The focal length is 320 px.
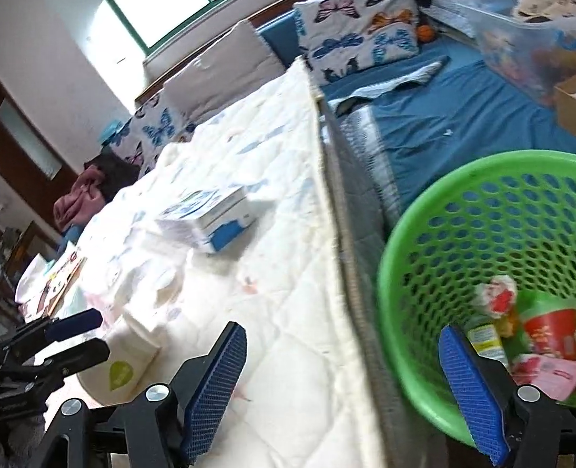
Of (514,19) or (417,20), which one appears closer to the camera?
(514,19)

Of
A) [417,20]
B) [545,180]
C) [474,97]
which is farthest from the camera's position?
[417,20]

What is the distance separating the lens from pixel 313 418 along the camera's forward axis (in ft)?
0.595

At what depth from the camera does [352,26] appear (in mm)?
1264

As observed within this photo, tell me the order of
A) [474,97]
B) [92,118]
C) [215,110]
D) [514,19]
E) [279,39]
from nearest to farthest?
[514,19] → [474,97] → [279,39] → [215,110] → [92,118]

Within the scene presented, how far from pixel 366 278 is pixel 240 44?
1564 millimetres

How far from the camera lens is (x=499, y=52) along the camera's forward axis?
0.673 m

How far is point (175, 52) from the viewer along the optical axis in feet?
7.004

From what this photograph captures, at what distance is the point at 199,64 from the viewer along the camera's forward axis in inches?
59.46

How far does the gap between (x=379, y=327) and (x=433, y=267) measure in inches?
4.68

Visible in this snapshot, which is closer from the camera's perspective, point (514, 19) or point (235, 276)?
point (235, 276)

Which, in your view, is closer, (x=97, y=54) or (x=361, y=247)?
(x=361, y=247)

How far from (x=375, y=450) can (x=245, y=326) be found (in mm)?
149

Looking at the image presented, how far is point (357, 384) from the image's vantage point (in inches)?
7.11

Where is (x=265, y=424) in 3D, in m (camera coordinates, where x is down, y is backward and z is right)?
(0.130, -0.196, -0.020)

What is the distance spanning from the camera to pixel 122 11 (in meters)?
1.945

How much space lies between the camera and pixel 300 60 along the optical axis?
580 mm

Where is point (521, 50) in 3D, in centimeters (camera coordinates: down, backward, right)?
(-47.3, -55.3, 55.4)

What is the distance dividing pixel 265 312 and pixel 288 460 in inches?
4.80

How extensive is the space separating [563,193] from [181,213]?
1.310ft

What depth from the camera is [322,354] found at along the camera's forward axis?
20.8cm

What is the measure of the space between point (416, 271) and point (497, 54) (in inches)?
33.26

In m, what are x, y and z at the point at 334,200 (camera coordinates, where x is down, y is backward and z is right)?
(-0.033, -0.313, 0.045)
